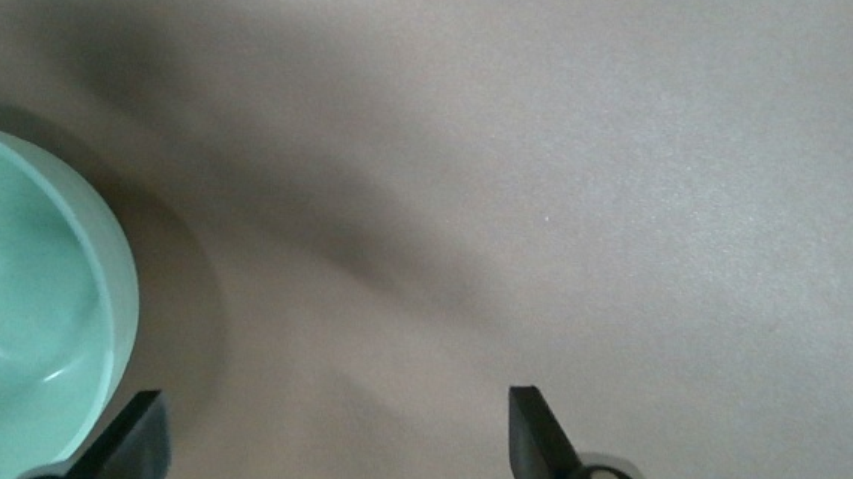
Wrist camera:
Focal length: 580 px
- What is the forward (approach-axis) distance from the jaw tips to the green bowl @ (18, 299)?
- 7.5cm
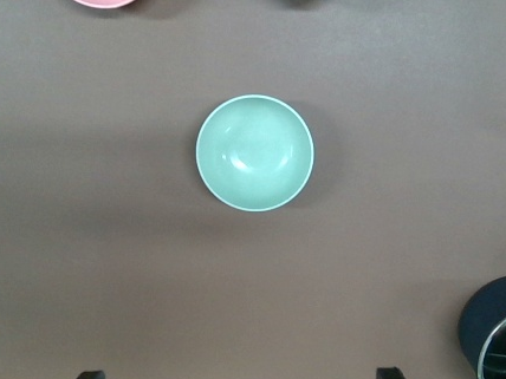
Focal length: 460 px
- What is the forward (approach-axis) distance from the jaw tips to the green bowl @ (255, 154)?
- 41.7cm
